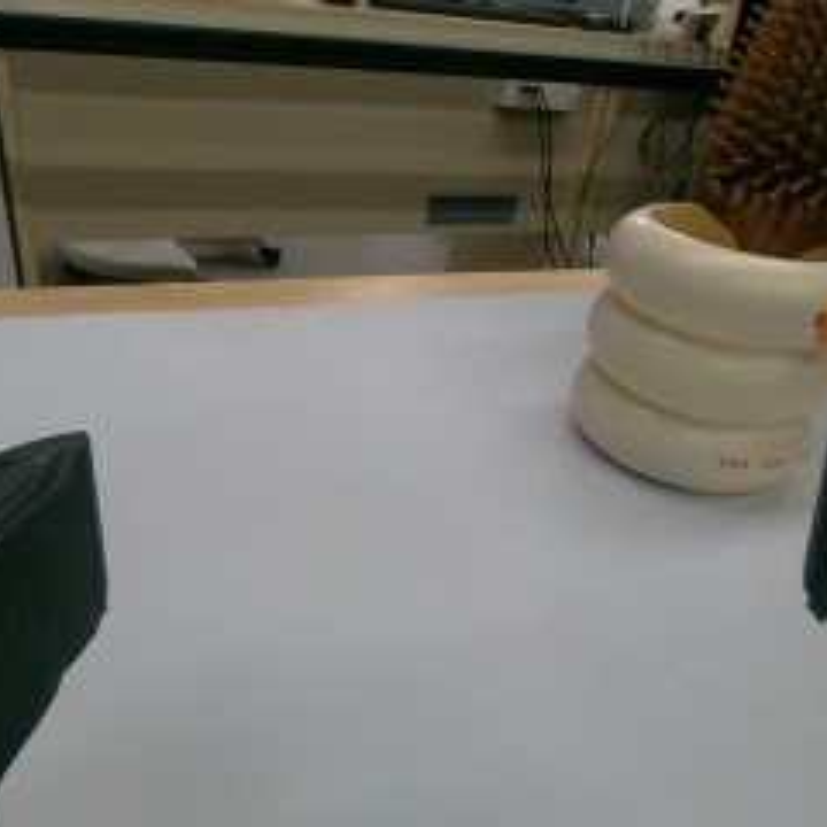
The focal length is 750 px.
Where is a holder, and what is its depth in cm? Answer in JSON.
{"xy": [718, 353], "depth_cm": 28.0}
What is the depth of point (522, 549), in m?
0.268
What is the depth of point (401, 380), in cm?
37.3
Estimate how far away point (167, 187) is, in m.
1.384
